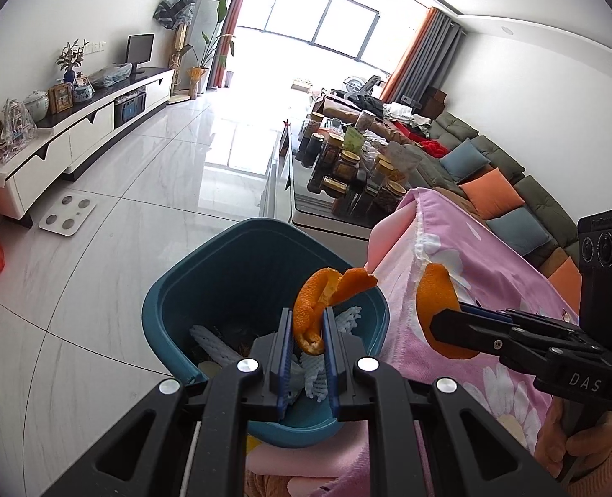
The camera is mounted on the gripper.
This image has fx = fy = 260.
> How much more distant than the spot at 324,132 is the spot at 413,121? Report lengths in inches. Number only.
45.9
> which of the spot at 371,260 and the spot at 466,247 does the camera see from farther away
spot at 371,260
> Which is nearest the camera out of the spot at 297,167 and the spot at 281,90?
spot at 297,167
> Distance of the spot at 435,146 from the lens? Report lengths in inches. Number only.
80.6
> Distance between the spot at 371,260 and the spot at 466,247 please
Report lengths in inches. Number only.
7.7
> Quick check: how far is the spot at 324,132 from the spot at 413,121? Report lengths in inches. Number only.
68.9
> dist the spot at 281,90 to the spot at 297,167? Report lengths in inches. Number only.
128.3
